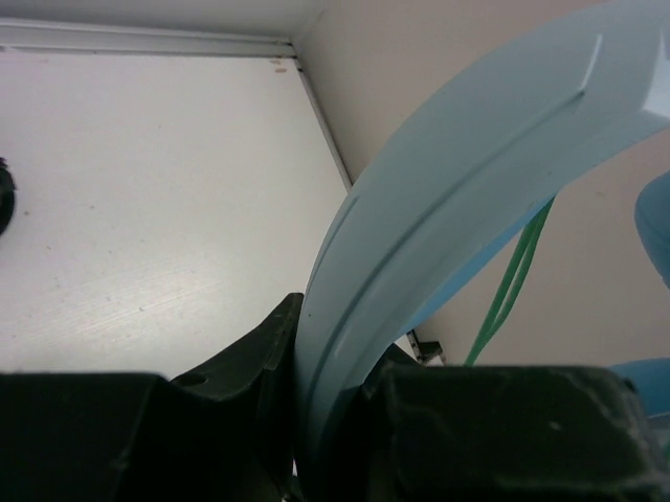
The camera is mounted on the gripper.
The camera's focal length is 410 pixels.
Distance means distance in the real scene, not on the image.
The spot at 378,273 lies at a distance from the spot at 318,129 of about 31.6 inches.
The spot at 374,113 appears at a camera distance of 32.6 inches.
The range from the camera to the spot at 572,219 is 24.7 inches.
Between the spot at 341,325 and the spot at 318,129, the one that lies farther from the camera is the spot at 318,129.
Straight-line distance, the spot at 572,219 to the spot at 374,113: 16.6 inches.
